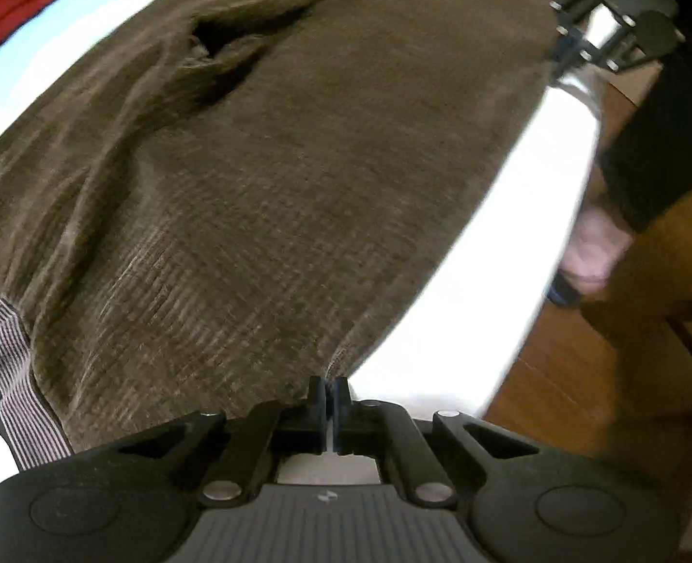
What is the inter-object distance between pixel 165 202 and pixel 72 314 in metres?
0.090

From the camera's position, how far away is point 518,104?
0.753 feet

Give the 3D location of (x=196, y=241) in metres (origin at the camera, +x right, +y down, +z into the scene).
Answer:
(-0.080, -0.022, 0.184)

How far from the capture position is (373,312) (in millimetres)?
181

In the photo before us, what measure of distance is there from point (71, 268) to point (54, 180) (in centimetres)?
10.3

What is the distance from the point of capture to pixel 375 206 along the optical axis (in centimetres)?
19.7

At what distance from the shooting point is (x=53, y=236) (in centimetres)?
19.1

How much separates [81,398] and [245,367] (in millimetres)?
101

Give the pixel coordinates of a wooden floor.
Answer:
(581, 361)

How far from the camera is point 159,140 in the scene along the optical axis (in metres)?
0.211

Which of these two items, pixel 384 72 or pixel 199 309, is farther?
pixel 384 72

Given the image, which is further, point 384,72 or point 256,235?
point 384,72

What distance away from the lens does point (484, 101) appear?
22.9cm

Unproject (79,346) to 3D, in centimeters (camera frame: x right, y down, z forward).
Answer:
(-15.3, 3.6, 16.5)

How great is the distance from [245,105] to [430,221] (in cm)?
15.0

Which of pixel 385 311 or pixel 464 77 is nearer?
pixel 385 311

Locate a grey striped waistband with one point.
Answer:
(5,356)

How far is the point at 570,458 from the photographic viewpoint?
6.3cm

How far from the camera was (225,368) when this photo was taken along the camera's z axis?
16.4cm
